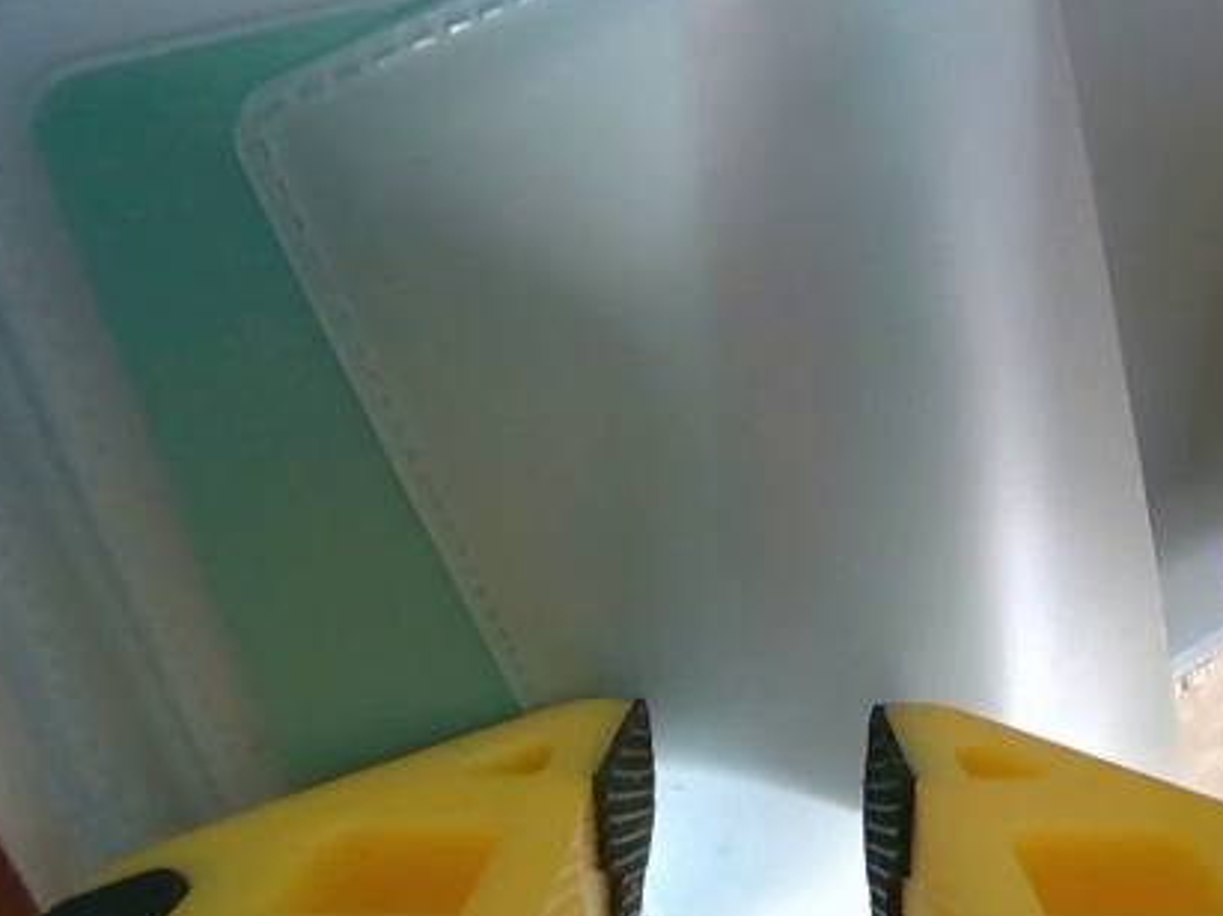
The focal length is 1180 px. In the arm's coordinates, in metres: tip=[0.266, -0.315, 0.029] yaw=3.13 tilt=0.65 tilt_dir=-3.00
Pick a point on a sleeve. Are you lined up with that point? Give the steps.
Sleeve: pixel (709, 289)
Where the gripper would land if it went straight down: (740, 742)
Error right in the picture ≈ -0.003 m
Error up in the picture ≈ 0.040 m
Picture right, in the arm's axes = (cos(yaw), sin(yaw)) = (cos(3.13), sin(3.13)) = (-1.000, 0.012)
Picture up, in the arm's axes = (-sin(yaw), cos(yaw)) = (-0.012, -1.000)
Move = error right × picture right + error up × picture up = -0.003 × (-1.000, 0.012) + 0.040 × (-0.012, -1.000) = (0.003, -0.040) m
Goal = tip + move = (0.266, -0.315) + (0.003, -0.040) = (0.269, -0.355) m
Distance to move = √(0.003² + (-0.040)²) = 0.040 m
Lined up (within 0.02 m)? 0.040 ≥ 0.02, so no
